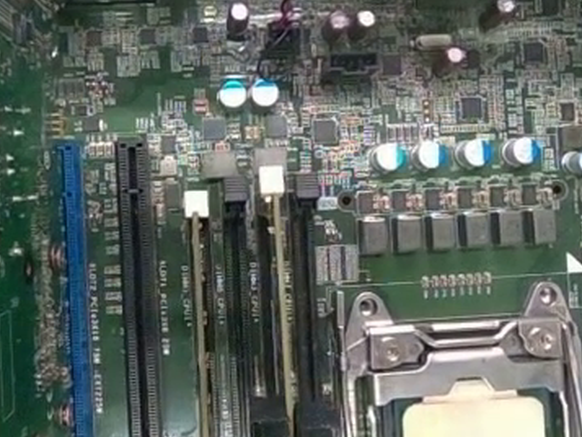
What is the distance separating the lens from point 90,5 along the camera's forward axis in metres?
0.188

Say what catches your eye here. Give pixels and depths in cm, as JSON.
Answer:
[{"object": "square CPU socket", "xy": [463, 382], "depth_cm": 19.8}]

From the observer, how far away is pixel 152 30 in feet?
0.622

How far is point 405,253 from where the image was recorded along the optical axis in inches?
7.86

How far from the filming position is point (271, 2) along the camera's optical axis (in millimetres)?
190

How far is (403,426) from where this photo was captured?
0.641ft

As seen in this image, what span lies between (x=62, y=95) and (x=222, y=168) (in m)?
0.053

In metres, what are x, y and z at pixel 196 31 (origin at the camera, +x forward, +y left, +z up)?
(0.191, 0.029, 0.056)

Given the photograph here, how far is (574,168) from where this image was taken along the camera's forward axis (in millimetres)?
201

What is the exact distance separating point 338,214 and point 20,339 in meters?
0.098

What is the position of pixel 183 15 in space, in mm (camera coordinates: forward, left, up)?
(191, 33, 62)

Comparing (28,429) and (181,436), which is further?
(181,436)

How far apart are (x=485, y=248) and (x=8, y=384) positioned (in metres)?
0.140

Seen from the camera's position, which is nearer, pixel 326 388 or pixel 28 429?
pixel 28 429

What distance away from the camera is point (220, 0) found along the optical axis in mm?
191

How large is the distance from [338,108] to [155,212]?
64mm

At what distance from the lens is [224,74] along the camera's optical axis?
19.2 cm
